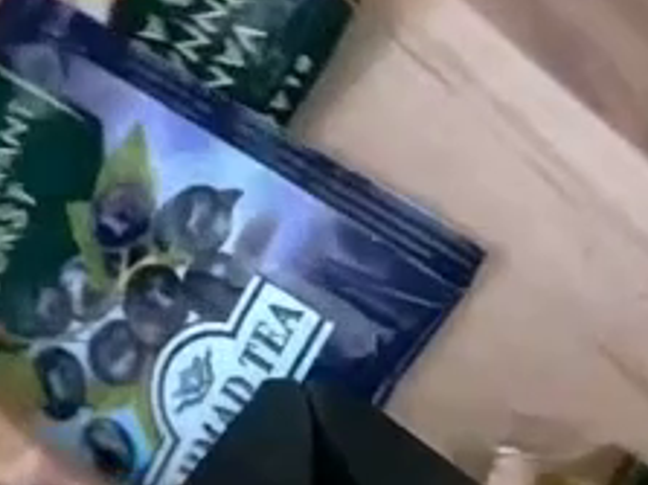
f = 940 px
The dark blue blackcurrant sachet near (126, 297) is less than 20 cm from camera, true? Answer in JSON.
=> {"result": true}
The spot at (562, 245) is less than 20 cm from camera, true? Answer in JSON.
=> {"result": true}
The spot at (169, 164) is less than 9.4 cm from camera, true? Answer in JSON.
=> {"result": false}
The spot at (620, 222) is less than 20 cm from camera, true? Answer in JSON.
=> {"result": true}
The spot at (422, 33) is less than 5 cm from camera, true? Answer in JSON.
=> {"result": false}
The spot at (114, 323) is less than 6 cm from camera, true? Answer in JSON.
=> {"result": false}
